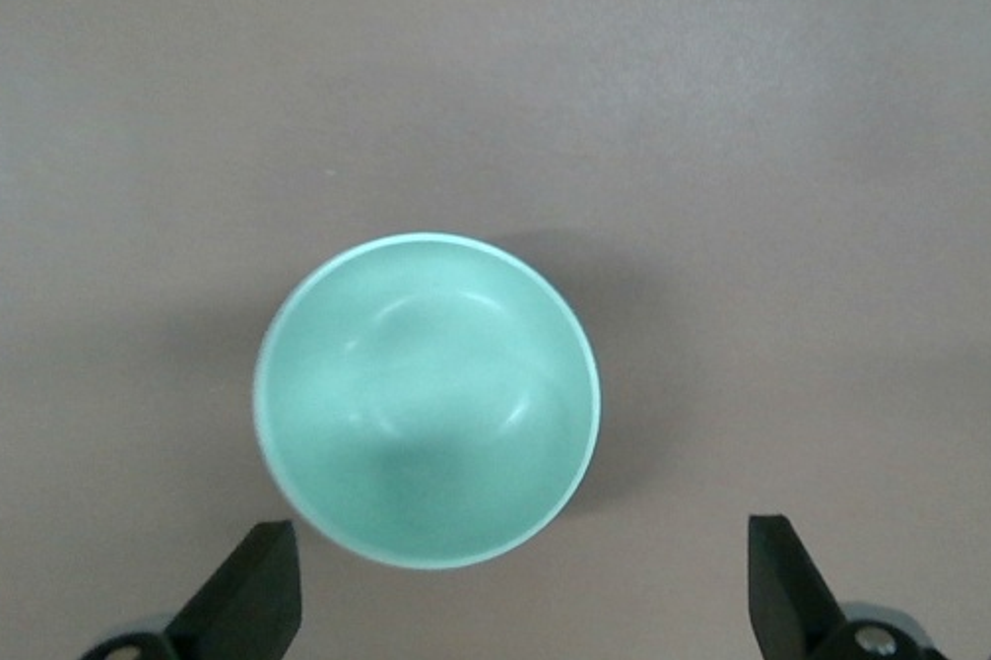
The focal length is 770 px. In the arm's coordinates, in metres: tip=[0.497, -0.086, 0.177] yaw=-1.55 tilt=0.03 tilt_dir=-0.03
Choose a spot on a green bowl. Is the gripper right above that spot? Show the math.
Green bowl: pixel (426, 385)
Spot straight below the gripper: (545, 359)
Gap right in the picture ≈ -0.053 m
Gap up in the picture ≈ -0.013 m
Picture right, in the arm's axes = (cos(yaw), sin(yaw)) = (cos(-1.55), sin(-1.55)) = (0.021, -1.000)
Picture up, in the arm's axes = (-sin(yaw), cos(yaw)) = (1.000, 0.021)
Move = gap right × picture right + gap up × picture up = -0.053 × (0.021, -1.000) + (-0.013) × (1.000, 0.021) = (-0.014, 0.053) m
New position = tip + move = (0.497, -0.086) + (-0.014, 0.053) = (0.483, -0.033) m
Length of the move = √((-0.014)² + 0.053²) = 0.055 m
Lined up (within 0.02 m)? 0.055 ≥ 0.02, so no
